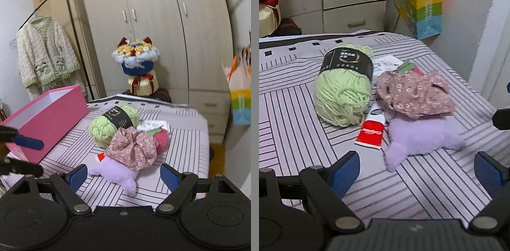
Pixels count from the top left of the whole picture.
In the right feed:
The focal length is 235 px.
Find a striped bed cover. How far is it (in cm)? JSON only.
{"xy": [286, 108], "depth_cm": 30.4}
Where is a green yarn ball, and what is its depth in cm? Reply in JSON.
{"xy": [344, 92], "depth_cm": 25.7}
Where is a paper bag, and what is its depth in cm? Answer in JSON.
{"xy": [421, 7], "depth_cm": 73.8}
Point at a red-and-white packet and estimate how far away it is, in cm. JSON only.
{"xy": [370, 131], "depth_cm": 29.4}
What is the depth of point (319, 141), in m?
0.28
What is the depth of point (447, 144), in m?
0.29
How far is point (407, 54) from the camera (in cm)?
46.7
